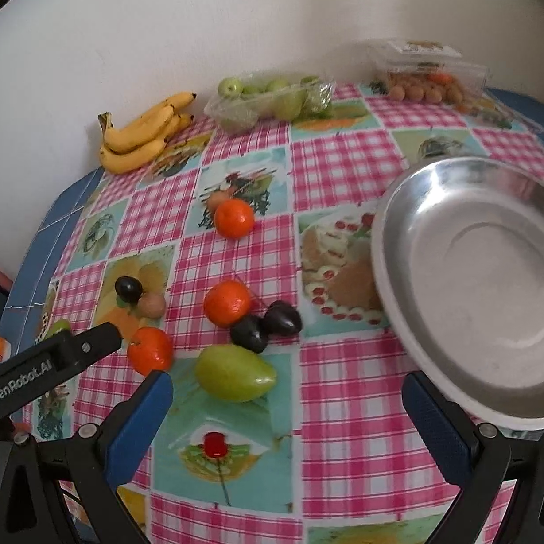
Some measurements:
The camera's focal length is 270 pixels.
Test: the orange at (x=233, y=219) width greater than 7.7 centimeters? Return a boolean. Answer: false
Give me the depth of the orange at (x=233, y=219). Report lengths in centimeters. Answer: 22.6 centimeters
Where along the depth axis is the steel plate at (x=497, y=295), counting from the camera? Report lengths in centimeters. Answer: 16.3 centimeters
